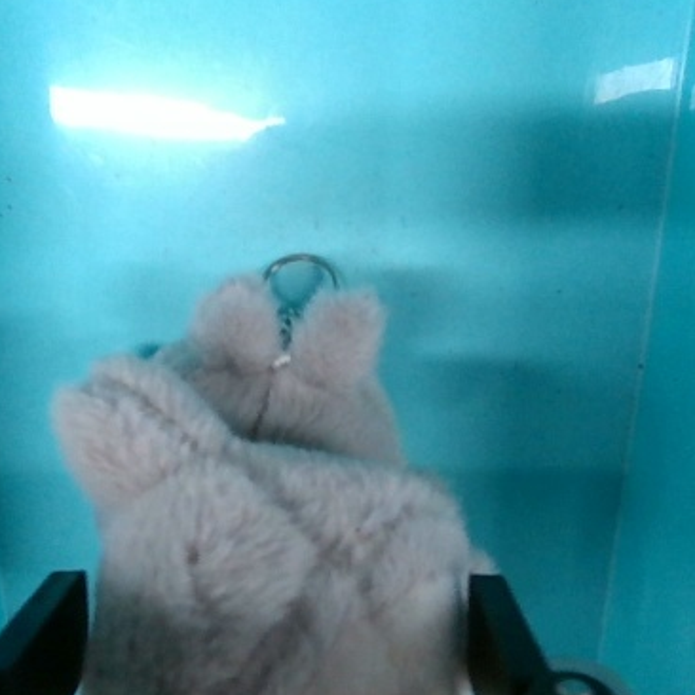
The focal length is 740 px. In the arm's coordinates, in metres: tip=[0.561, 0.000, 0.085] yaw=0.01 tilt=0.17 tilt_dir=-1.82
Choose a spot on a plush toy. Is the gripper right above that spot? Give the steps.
Plush toy: pixel (276, 646)
Going straight down, the gripper lands at: (276, 624)
Offset right in the image ≈ 0.003 m
Offset up in the image ≈ 0.014 m (measured in the arm's xy plane; from this camera angle, the point appears below the landing spot)
Image right, in the arm's axes = (cos(yaw), sin(yaw)) = (cos(0.01), sin(0.01)) = (1.000, 0.010)
Image up, in the arm's axes = (-sin(yaw), cos(yaw)) = (-0.010, 1.000)
Move = offset right * image right + offset up * image up = 0.003 * (1.000, 0.010) + 0.014 * (-0.010, 1.000) = (0.003, 0.014) m
Goal = tip + move = (0.561, 0.000) + (0.003, 0.014) = (0.564, 0.014) m
Length of the move = sqrt(0.003^2 + 0.014^2) = 0.014 m
Lined up (within 0.02 m)? 0.014 < 0.02, so yes
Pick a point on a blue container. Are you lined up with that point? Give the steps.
Blue container: pixel (602, 120)
Going straight down, the gripper lands at: (276, 624)
Offset right in the image ≈ 0.090 m
Offset up in the image ≈ 0.109 m
Image right, in the arm's axes = (cos(yaw), sin(yaw)) = (cos(0.01), sin(0.01)) = (1.000, 0.010)
Image up, in the arm's axes = (-sin(yaw), cos(yaw)) = (-0.010, 1.000)
Move = offset right * image right + offset up * image up = 0.090 * (1.000, 0.010) + 0.109 * (-0.010, 1.000) = (0.089, 0.110) m
Goal = tip + move = (0.561, 0.000) + (0.089, 0.110) = (0.650, 0.110) m
Length of the move = sqrt(0.089^2 + 0.110^2) = 0.141 m
Lined up (within 0.02 m)? 0.141 >= 0.02, so no
